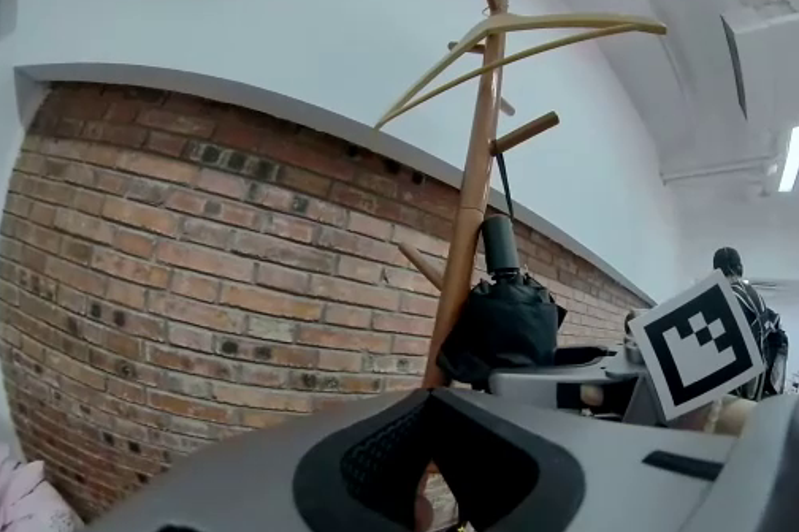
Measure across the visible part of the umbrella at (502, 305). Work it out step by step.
Physical size ~ 9.0 cm
Endpoints: (468, 294), (560, 325)
Apparent size = sqrt((560 - 468)**2 + (325 - 294)**2) = 97 px
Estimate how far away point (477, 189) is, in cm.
26.0
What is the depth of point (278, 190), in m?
0.48
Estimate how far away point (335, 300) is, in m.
0.55
